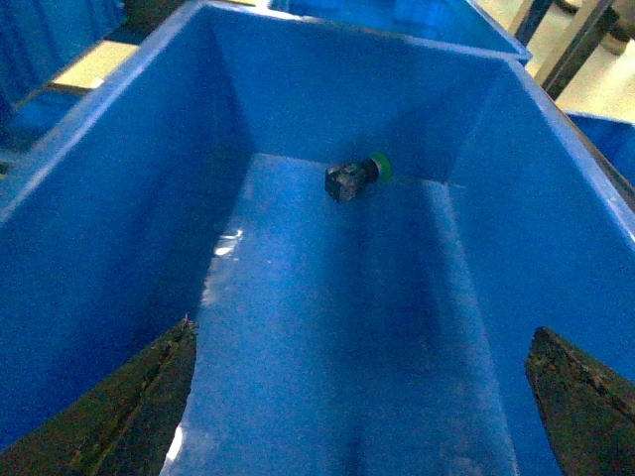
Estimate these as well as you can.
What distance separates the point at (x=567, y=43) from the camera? Somewhere near 771 mm.
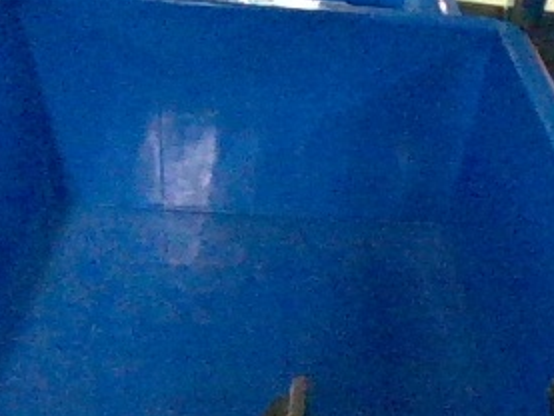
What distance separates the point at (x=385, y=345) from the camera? Somewhere near 523 mm.
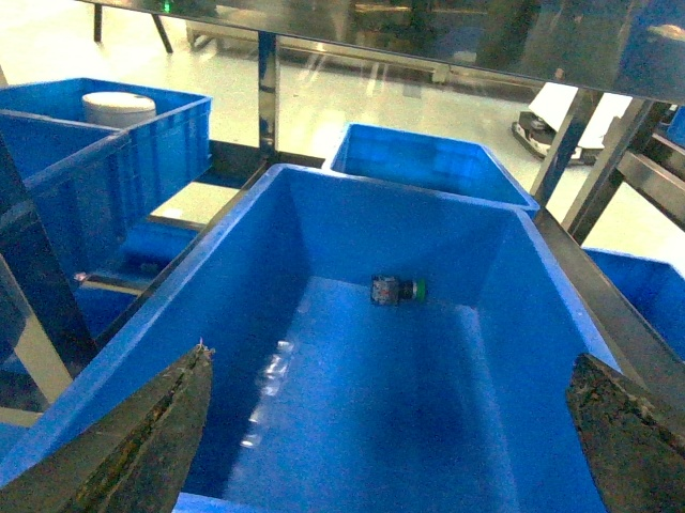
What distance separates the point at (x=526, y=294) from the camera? Somewhere near 485 mm.
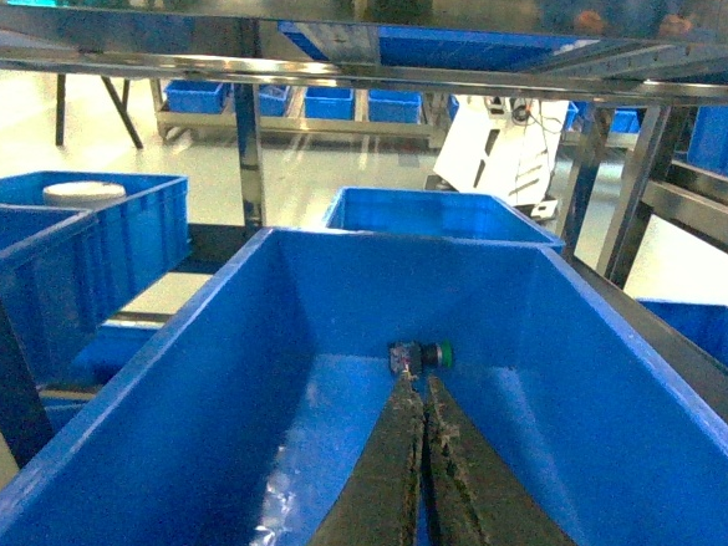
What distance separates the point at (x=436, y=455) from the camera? Somewhere near 82 mm.
